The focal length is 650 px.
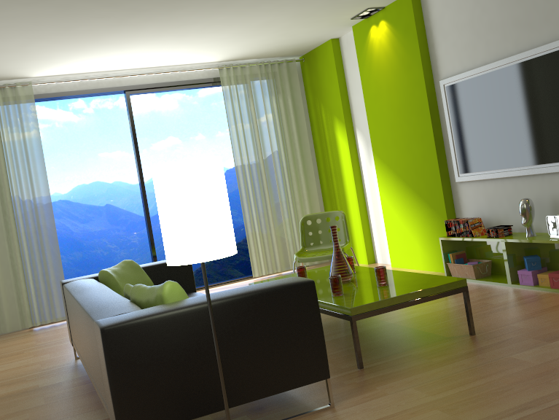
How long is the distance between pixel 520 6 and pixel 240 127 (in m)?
3.72

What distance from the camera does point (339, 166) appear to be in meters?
7.70

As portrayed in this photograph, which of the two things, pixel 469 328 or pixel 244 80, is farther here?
pixel 244 80

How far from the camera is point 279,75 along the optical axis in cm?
794

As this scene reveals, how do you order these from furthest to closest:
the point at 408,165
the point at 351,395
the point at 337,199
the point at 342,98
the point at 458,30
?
1. the point at 337,199
2. the point at 342,98
3. the point at 408,165
4. the point at 458,30
5. the point at 351,395

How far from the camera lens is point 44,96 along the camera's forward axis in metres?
7.01

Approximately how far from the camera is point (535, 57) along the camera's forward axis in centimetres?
479

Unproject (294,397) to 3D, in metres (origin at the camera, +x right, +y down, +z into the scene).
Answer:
(0.08, 0.96, 3.35)

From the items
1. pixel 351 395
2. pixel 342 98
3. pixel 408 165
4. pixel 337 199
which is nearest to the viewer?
pixel 351 395

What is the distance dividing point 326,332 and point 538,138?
217cm

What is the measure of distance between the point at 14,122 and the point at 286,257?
3.45 m

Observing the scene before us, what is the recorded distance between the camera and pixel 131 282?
15.8 ft

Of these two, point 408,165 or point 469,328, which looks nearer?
point 469,328

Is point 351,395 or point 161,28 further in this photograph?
point 161,28

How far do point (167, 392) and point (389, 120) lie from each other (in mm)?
4440

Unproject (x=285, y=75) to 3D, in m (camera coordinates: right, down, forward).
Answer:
(0.07, -1.67, 7.97)

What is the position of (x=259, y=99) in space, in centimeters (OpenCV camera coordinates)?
(-24, -135, 784)

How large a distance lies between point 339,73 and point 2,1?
3.99 metres

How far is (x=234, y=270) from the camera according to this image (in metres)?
13.9

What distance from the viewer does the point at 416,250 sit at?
6.53 m

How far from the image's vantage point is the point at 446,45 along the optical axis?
225 inches

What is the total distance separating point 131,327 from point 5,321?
4.56 metres

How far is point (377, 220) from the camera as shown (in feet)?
24.0
